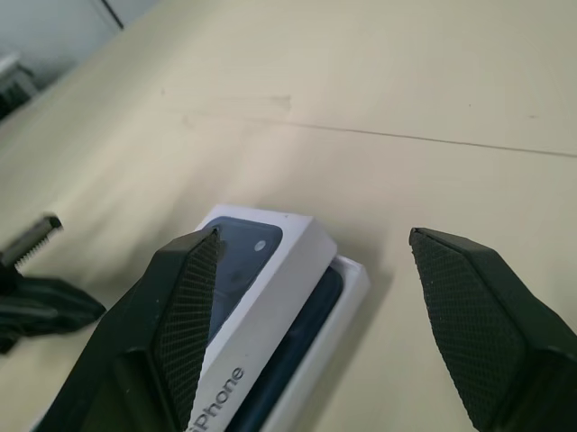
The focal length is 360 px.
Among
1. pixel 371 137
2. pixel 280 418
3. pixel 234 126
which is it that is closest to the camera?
pixel 280 418

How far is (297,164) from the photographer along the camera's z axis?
0.911ft

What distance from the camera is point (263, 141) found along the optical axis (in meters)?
0.315

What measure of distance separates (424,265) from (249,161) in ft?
0.747

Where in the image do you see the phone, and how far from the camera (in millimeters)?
(302, 329), 165 millimeters

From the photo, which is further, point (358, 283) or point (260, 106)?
point (260, 106)

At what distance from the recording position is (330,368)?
0.551ft

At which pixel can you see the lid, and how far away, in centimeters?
(261,270), 16.1 centimeters

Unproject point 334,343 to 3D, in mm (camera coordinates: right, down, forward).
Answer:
(24, 62, 173)

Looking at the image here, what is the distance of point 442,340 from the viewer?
8.2 cm

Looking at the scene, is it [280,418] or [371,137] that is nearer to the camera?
[280,418]

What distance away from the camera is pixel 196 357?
0.076 meters

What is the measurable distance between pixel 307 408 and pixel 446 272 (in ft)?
0.367

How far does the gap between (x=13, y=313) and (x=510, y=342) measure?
22.8cm

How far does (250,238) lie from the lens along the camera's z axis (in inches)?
7.07

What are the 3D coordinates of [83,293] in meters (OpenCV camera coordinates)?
(-0.115, 0.045, 0.201)

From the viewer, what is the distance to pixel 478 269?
0.071m

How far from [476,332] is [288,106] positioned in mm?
296

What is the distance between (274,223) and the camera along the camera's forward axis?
0.585 ft
